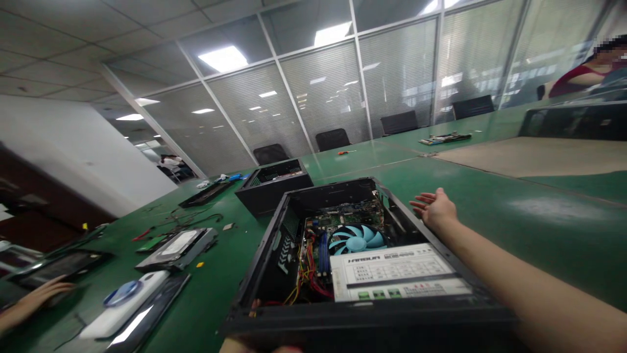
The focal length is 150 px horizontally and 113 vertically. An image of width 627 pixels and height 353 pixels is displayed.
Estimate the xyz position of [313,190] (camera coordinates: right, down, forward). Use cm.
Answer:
(-0.8, 3.6, 46.5)

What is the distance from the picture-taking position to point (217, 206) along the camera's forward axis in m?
0.87

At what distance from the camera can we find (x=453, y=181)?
1.805ft

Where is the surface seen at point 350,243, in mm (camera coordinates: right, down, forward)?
(68, 164, 303)

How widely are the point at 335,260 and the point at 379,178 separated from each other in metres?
0.60

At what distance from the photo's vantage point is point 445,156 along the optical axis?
777 millimetres

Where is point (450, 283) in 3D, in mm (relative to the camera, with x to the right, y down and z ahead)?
(135, 134, 152)

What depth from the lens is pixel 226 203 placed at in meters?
0.88

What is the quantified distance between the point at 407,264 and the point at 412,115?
2.60 m

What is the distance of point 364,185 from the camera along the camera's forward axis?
1.487 ft

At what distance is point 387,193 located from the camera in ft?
1.12

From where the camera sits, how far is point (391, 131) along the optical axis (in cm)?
206.7

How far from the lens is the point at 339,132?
242.5 centimetres

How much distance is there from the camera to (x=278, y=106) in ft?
24.80
